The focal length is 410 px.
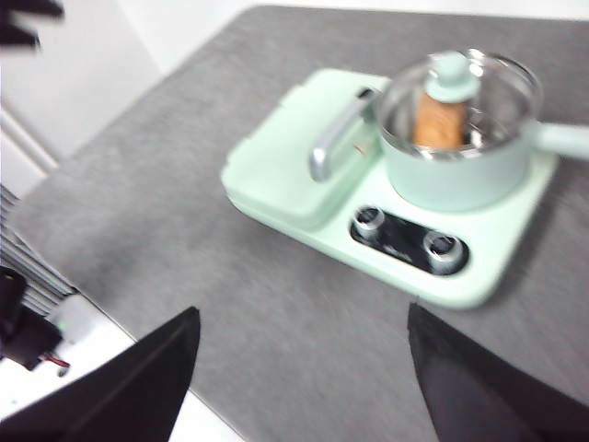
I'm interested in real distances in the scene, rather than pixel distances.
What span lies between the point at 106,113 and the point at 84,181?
0.86m

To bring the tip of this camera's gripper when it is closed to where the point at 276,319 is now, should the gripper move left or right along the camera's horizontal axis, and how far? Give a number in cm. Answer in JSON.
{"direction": "left", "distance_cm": 3.1}

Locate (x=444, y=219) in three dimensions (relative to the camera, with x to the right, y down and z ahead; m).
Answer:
(0.151, 0.000, 0.443)

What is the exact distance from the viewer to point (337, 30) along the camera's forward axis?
87.4 centimetres

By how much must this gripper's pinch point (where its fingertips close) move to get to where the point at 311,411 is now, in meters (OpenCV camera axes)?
(0.008, 0.160, 0.290)

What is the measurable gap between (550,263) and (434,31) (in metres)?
0.52

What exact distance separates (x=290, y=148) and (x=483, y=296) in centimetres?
28.7

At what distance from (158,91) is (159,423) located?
93.9cm

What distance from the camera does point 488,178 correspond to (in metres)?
0.40

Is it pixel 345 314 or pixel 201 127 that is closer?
pixel 345 314

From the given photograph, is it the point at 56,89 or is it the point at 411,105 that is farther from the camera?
the point at 56,89

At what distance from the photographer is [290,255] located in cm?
54.1

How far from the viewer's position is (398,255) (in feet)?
1.42

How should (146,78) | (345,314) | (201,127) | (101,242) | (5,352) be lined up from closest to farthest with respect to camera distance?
(345,314) → (5,352) → (101,242) → (201,127) → (146,78)

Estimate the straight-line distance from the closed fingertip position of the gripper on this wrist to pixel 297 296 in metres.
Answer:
0.38

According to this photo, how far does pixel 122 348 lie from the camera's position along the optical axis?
0.53m

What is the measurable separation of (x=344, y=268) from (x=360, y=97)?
0.21m

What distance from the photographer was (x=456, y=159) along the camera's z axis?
385mm

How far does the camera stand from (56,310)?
1.965 ft

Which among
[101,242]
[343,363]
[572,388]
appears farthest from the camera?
[101,242]

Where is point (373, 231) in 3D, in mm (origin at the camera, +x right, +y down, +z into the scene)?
(76, 13, 444)

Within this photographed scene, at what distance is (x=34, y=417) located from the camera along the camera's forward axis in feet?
0.23

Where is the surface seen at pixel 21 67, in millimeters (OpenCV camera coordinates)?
(-861, -467, 1274)

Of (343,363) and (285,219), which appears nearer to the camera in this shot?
(343,363)

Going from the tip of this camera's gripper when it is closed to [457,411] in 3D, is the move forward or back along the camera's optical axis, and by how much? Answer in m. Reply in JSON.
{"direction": "back", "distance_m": 0.033}

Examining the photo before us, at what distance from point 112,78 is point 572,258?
5.004ft

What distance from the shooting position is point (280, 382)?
1.444 feet
